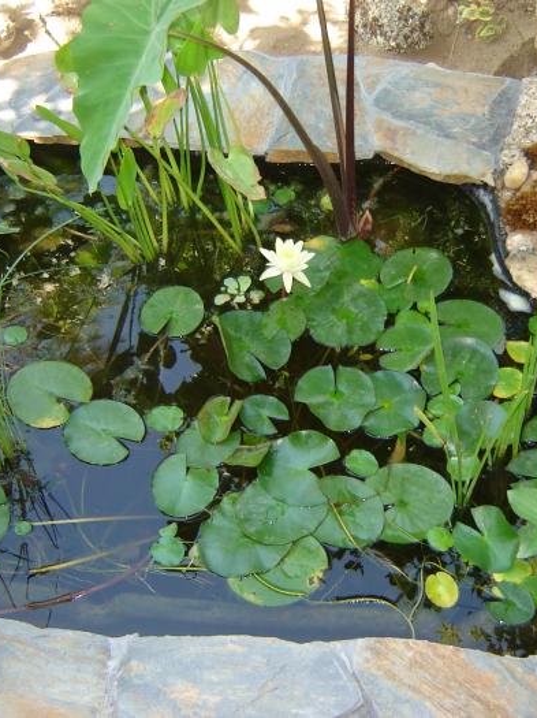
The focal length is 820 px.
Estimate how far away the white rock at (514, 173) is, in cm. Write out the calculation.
Edge pixels: (525, 158), (507, 189)
Real span ≈ 11.9 cm
Span in pixels = √((525 − 507)² + (189 − 158)²) = 36 px
Distance from the camera = focal length × real span ÷ span in pixels = 820 × 11.9 ÷ 36 = 271.1 cm
